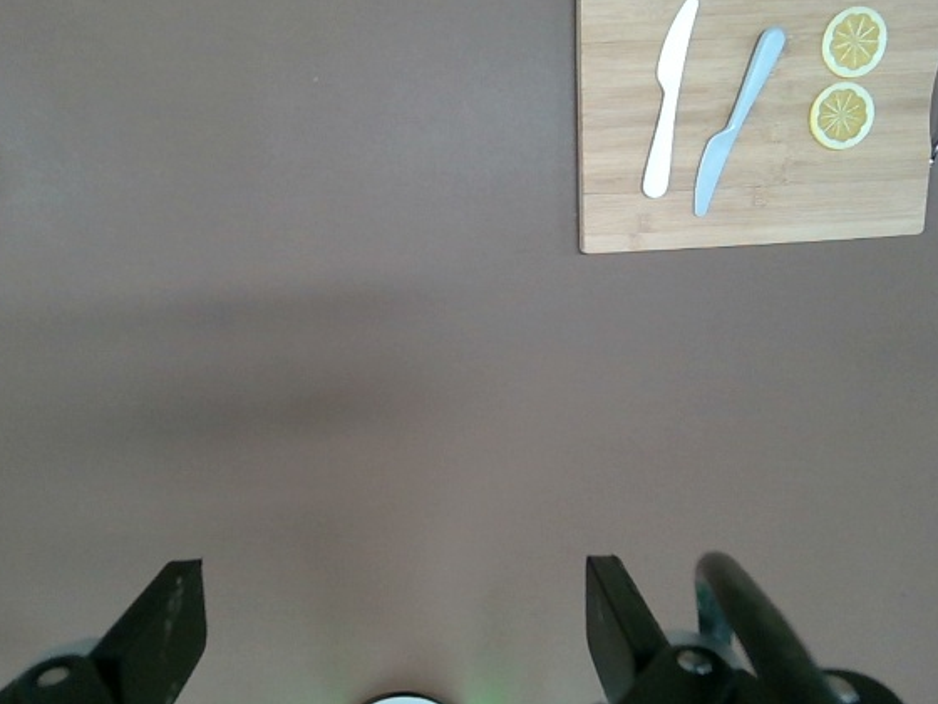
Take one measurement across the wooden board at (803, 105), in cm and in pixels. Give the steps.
Real size ≈ 32.5 cm
Endpoints: (581, 117), (930, 99)
Size in the image = √((930 - 581)² + (117 - 99)²) = 349 px
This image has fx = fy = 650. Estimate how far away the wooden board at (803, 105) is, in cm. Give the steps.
Depth = focal length · real size / size in the image = 650 · 32.5 / 349 = 60.5 cm
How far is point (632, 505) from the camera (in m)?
0.68
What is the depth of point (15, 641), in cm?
68.3
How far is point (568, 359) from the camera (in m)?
0.64
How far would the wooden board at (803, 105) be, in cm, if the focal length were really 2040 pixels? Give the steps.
Depth = focal length · real size / size in the image = 2040 · 32.5 / 349 = 190.0 cm
